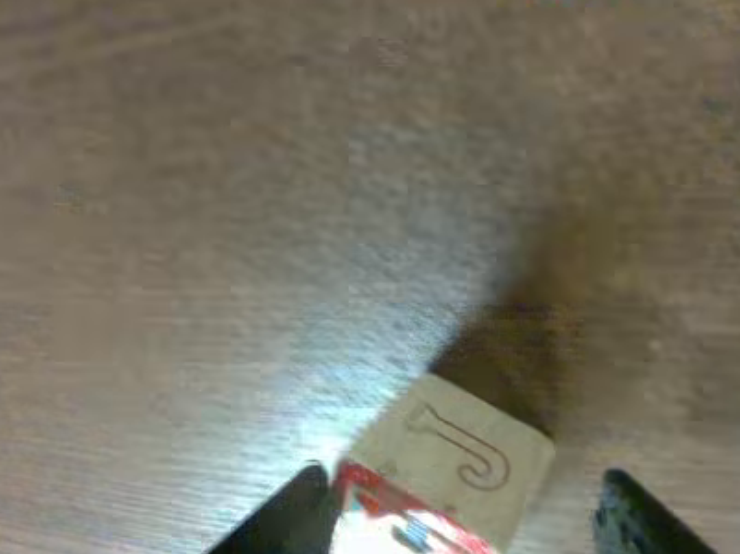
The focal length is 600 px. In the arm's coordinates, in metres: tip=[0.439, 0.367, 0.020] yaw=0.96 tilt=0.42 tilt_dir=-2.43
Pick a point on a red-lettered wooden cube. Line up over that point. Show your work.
Red-lettered wooden cube: pixel (471, 447)
Going straight down, the gripper lands at: (460, 498)
Offset right in the picture ≈ -0.002 m
Offset up in the picture ≈ 0.002 m
Picture right, in the arm's axes = (cos(yaw), sin(yaw)) = (cos(0.96), sin(0.96)) = (0.574, 0.819)
Picture up, in the arm's axes = (-sin(yaw), cos(yaw)) = (-0.819, 0.574)
Move = offset right × picture right + offset up × picture up = -0.002 × (0.574, 0.819) + 0.002 × (-0.819, 0.574) = (-0.003, 0.000) m
Target = tip + move = (0.439, 0.367) + (-0.003, 0.000) = (0.436, 0.367) m
Length of the move = √((-0.003)² + 0.000²) = 0.003 m
Lined up to begin with (within 0.02 m)? 0.003 < 0.02, so yes
